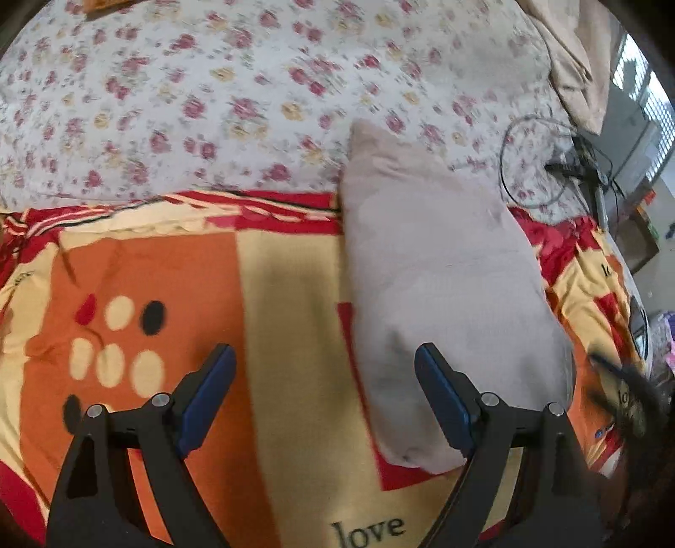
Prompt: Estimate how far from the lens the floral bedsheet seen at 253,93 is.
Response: about 247 mm

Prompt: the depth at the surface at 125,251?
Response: about 215 mm

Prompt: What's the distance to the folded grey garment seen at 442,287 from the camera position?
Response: about 167 mm

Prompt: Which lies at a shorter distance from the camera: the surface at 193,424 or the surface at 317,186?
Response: the surface at 193,424

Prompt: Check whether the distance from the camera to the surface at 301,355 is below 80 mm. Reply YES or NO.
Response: NO

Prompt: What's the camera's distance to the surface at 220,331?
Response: about 188 mm

